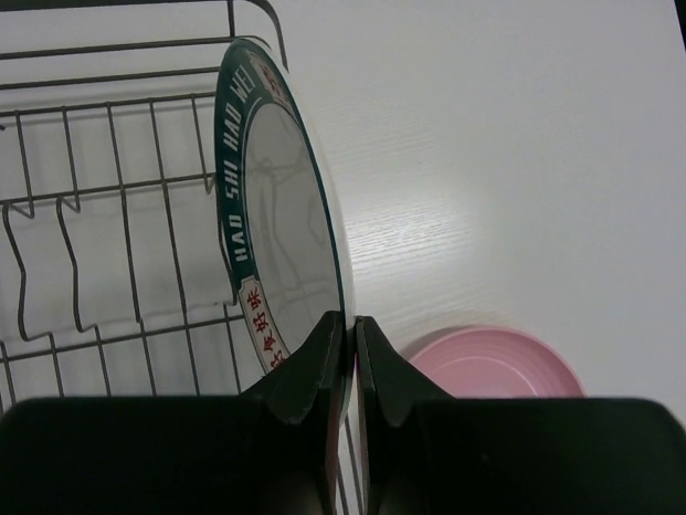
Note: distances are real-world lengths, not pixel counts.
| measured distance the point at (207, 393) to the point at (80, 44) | 11.2 inches |
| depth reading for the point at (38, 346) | 12.7 inches |
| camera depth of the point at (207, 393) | 13.4 inches |
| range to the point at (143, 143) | 13.3 inches |
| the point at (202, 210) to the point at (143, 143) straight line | 2.7 inches |
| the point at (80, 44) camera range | 13.2 inches |
